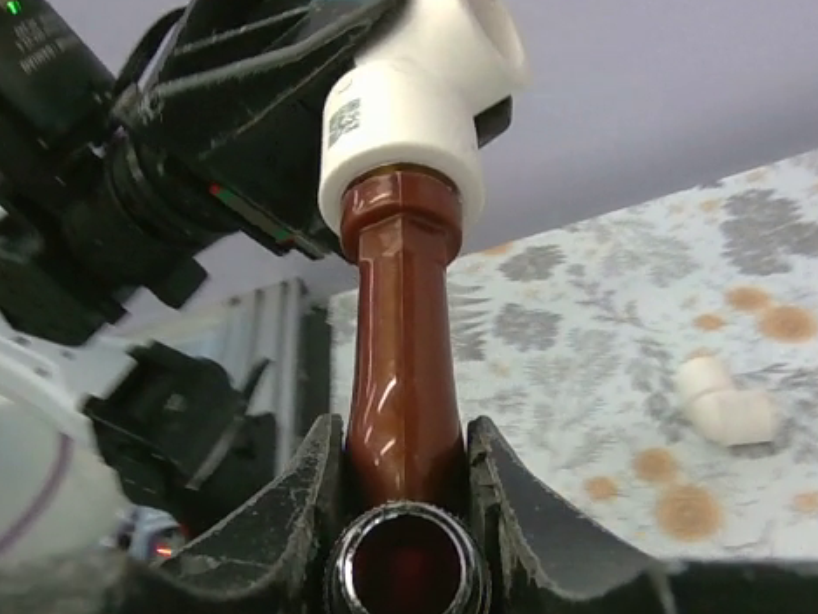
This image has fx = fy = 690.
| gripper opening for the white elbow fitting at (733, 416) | 35 millimetres |
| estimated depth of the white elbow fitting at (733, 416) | 418 millimetres |
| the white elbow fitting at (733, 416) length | 69 millimetres |
